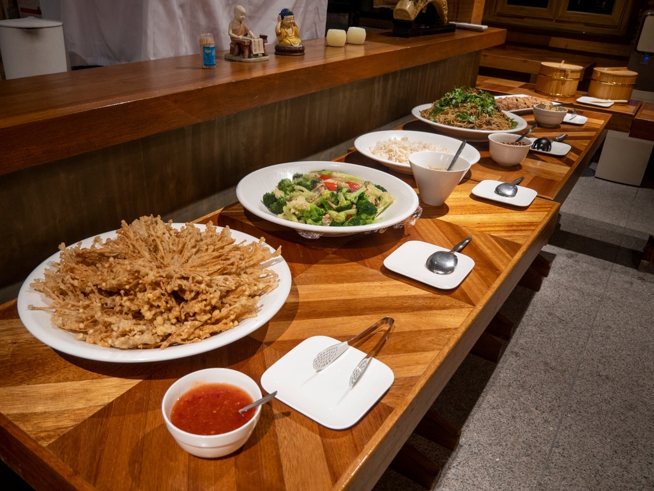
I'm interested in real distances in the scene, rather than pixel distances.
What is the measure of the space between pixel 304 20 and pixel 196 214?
117 inches

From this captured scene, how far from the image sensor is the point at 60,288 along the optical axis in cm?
99

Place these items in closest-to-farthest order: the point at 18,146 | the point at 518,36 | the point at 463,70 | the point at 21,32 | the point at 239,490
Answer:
the point at 239,490
the point at 18,146
the point at 21,32
the point at 463,70
the point at 518,36

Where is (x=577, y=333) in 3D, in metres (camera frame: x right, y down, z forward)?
(1.34, 0.47, 2.72)

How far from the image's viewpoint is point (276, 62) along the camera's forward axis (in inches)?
70.4

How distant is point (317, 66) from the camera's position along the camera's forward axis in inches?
70.3

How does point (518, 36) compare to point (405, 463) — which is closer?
point (405, 463)

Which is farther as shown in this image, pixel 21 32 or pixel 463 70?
pixel 463 70

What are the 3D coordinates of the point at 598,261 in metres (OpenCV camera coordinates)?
(1.90, 0.11, 3.55)

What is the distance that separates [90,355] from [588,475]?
1837 millimetres

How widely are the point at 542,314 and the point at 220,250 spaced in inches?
91.2

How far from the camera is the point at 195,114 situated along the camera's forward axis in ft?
4.56

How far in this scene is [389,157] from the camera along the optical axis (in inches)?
79.2

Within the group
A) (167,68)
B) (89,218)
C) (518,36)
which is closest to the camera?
(89,218)

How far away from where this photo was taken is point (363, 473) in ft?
2.70

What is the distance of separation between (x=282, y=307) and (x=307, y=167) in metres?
0.70

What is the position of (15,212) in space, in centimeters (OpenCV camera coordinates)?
(-72, -8, 117)

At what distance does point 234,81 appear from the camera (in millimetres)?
1479

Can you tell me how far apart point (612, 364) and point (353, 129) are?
1.72 metres

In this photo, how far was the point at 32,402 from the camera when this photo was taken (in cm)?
88

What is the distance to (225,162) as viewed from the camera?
174 centimetres

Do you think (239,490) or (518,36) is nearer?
(239,490)

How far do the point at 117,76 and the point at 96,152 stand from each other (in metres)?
0.29
